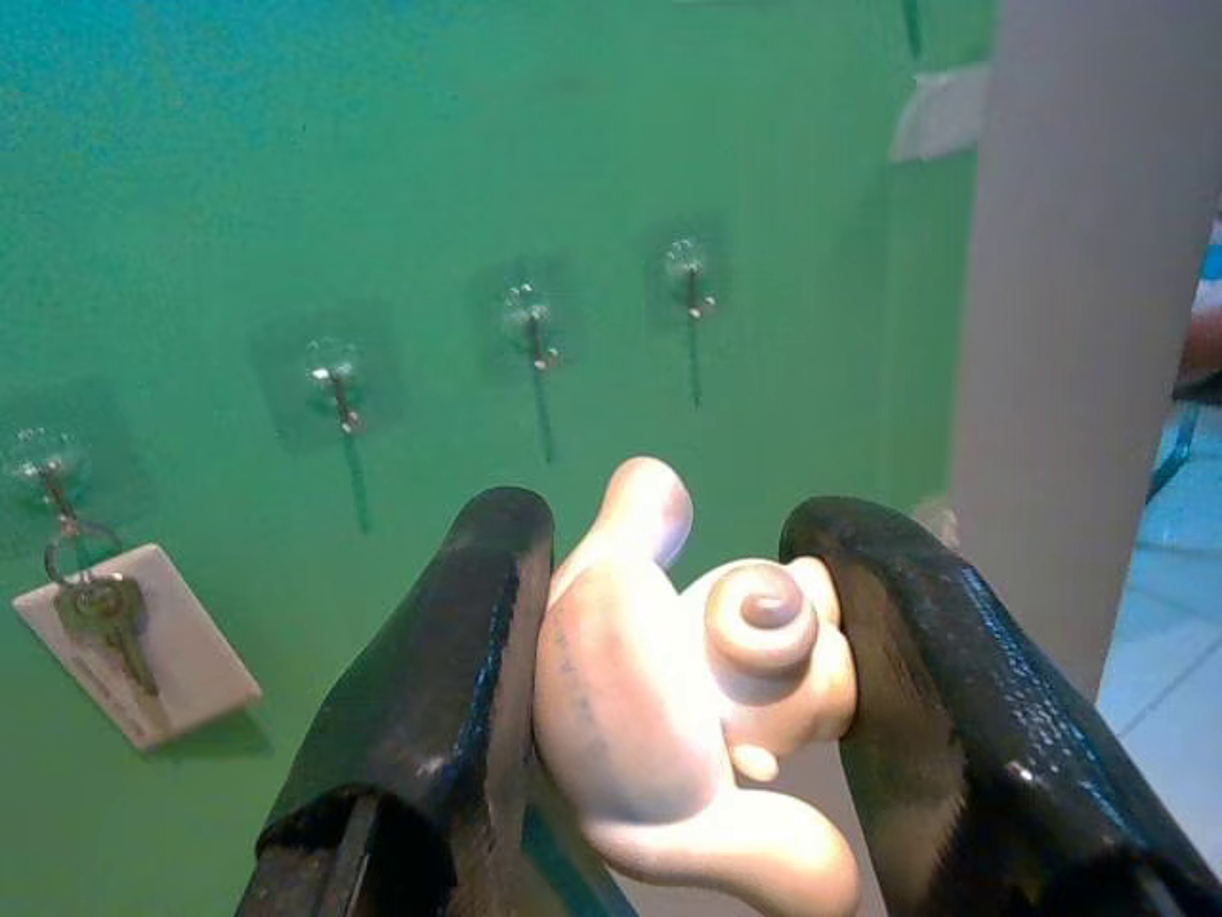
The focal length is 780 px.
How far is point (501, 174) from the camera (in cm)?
32.0
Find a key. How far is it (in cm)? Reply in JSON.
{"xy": [104, 606], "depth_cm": 27.2}
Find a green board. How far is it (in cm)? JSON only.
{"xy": [231, 172], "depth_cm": 26.6}
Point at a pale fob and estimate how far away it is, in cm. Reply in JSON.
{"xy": [197, 679], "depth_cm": 29.8}
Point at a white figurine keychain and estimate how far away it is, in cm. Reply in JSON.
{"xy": [669, 692], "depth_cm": 7.5}
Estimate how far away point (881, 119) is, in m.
0.431
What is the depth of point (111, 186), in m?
0.248
